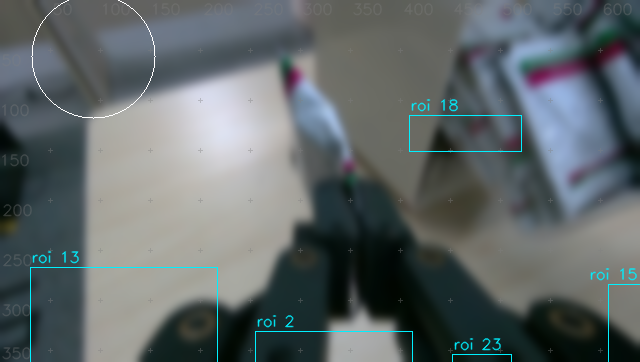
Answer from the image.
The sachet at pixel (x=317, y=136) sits 12.0 cm from the camera.
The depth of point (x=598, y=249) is 25.6 cm.
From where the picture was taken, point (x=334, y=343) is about 21.4 cm away.
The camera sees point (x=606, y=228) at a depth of 26.9 cm.
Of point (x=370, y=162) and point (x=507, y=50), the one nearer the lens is point (x=507, y=50).
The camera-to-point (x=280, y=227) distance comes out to 27.3 cm.
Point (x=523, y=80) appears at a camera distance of 15.0 cm.
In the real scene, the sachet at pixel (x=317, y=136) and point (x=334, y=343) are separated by 15.4 cm, point to point.
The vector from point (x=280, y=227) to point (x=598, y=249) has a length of 25.3 cm.
